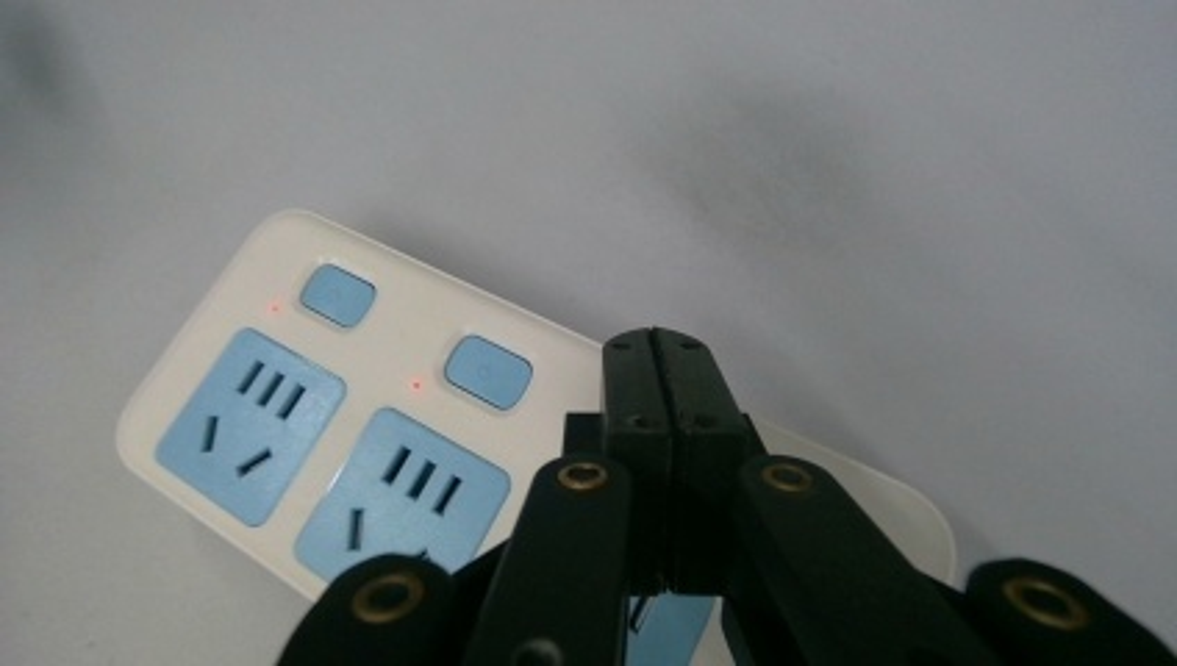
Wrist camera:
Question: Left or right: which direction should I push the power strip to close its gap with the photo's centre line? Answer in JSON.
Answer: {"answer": "right"}

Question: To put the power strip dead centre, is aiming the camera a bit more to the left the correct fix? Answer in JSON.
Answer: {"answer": "yes"}

